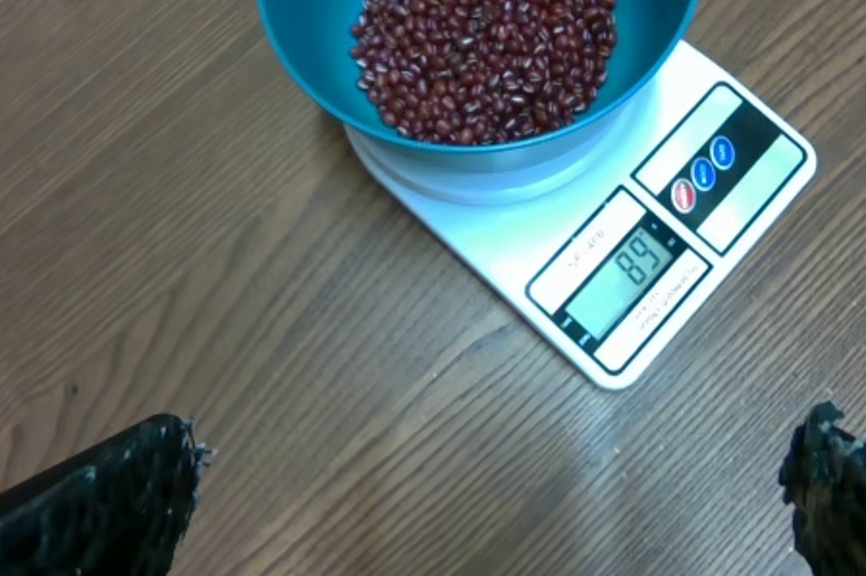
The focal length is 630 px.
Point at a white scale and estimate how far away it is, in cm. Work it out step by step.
Pixel: (606, 232)
Endpoints: (476, 271), (686, 44)
Size in the image = √((686 − 476)² + (271 − 44)²) = 309 px
Physical size ≈ 15.0 cm
Depth = focal length × physical size ÷ size in the image = 630 × 15.0 ÷ 309 = 30.6 cm
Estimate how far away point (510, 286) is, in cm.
27.6
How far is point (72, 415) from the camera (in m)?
0.29
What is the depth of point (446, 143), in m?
0.27
